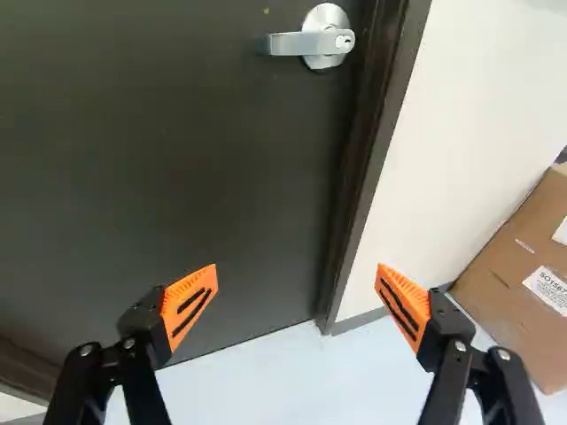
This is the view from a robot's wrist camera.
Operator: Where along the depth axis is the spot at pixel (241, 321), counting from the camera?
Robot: approx. 78.3 cm
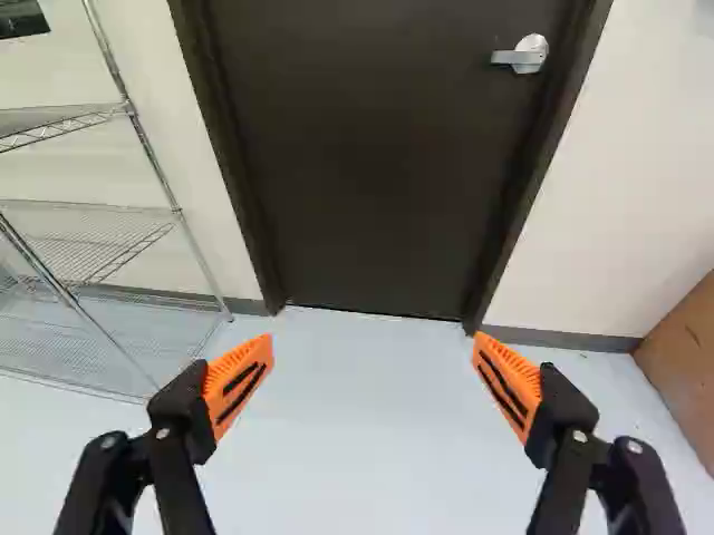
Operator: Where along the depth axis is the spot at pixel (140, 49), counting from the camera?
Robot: approx. 70.3 cm
